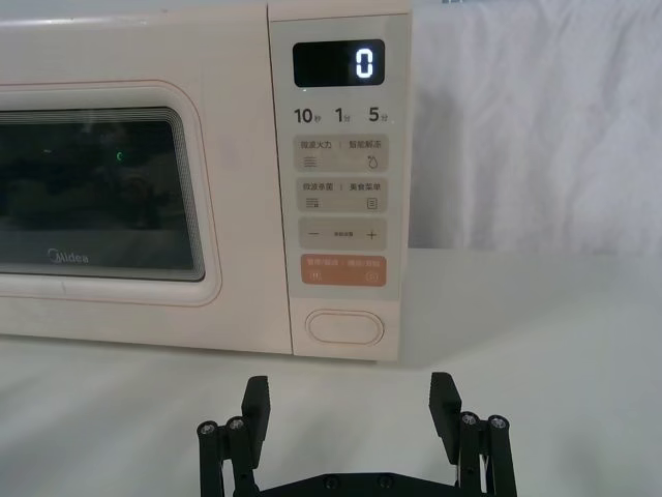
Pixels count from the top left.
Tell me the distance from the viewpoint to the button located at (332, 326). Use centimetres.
roughly 29.9 centimetres

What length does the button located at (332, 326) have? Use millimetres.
roughly 56 millimetres

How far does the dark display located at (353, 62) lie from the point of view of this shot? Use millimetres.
roughly 230 millimetres

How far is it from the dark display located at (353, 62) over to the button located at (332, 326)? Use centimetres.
roughly 17.7 centimetres

